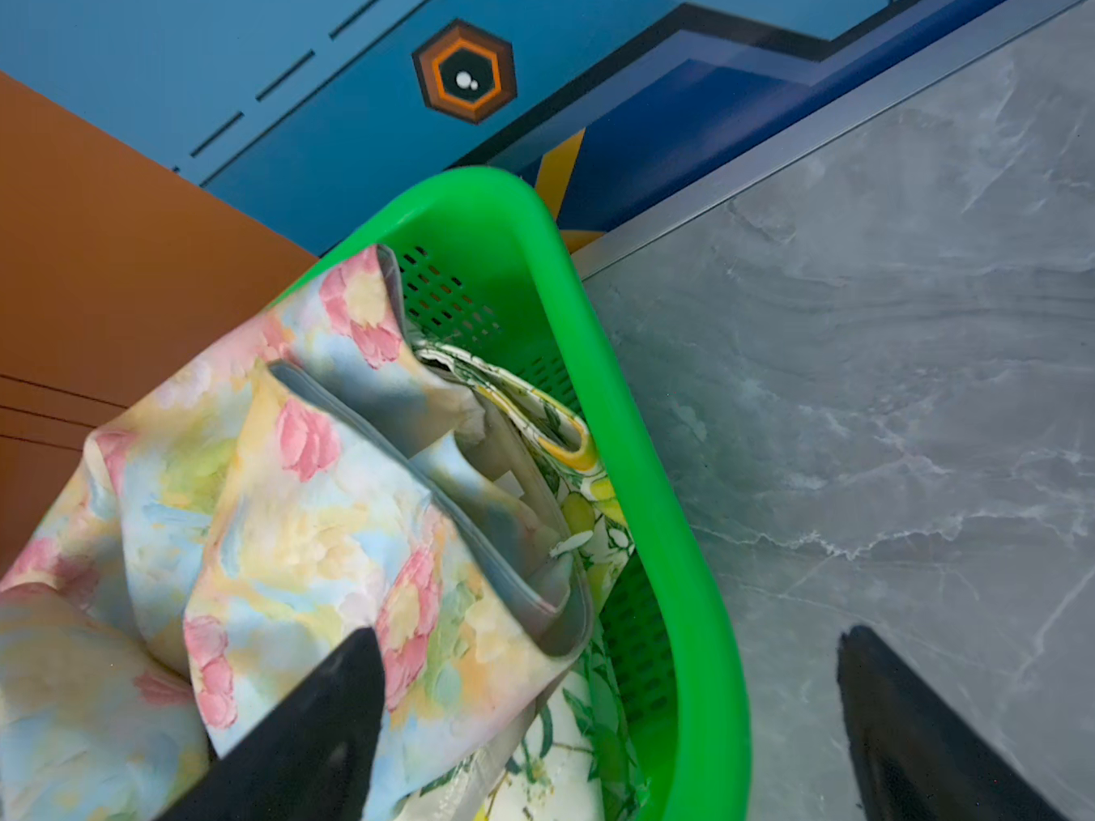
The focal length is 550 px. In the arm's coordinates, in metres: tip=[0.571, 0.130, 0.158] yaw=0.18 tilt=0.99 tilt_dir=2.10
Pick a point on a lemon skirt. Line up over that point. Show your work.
Lemon skirt: at (548, 782)
Where the gripper would land: (699, 643)
Gap right in the image: about -0.054 m
Gap up in the image: about -0.035 m
Image right, in the arm's axes = (cos(yaw), sin(yaw)) = (cos(0.18), sin(0.18)) = (0.984, 0.179)
Image up, in the arm's axes = (-sin(yaw), cos(yaw)) = (-0.179, 0.984)
Move = gap right * image right + gap up * image up = -0.054 * (0.984, 0.179) + (-0.035) * (-0.179, 0.984) = (-0.047, -0.044) m
Goal = tip + move = (0.571, 0.130) + (-0.047, -0.044) = (0.524, 0.086) m
Length of the move = sqrt((-0.047)^2 + (-0.044)^2) = 0.064 m
Lined up before moving (within 0.02 m)? 0.064 >= 0.02, so no
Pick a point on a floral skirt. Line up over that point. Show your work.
Floral skirt: at (287, 529)
Where the gripper would land: (699, 643)
Gap right in the image: about -0.147 m
Gap up in the image: about 0.033 m
Image right, in the arm's axes = (cos(yaw), sin(yaw)) = (cos(0.18), sin(0.18)) = (0.984, 0.179)
Image up, in the arm's axes = (-sin(yaw), cos(yaw)) = (-0.179, 0.984)
Move = gap right * image right + gap up * image up = -0.147 * (0.984, 0.179) + 0.033 * (-0.179, 0.984) = (-0.151, 0.006) m
Goal = tip + move = (0.571, 0.130) + (-0.151, 0.006) = (0.420, 0.136) m
Length of the move = sqrt((-0.151)^2 + 0.006^2) = 0.151 m
Lined up before moving (within 0.02 m)? 0.151 >= 0.02, so no
